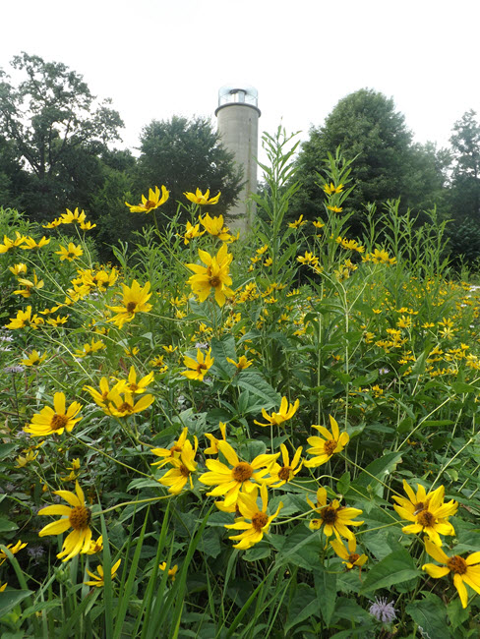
Relative to the camera, the yellow flower at pixel <235, 473> sits at a depth of 37.6 centimetres.
The camera sees the green leaf at pixel <390, 571> at a depth of 36.7 centimetres.
The camera's distance to the point at <183, 477> comes out to 38.5 centimetres.
The distance separating the green leaf at pixel <390, 571> and the yellow flower at pixel <235, 473> is roughly 15.5 centimetres.
The range from the camera to the point at <52, 415> is 40.4 centimetres.
From the lens, the point at <245, 500> is about 36.7 centimetres away.
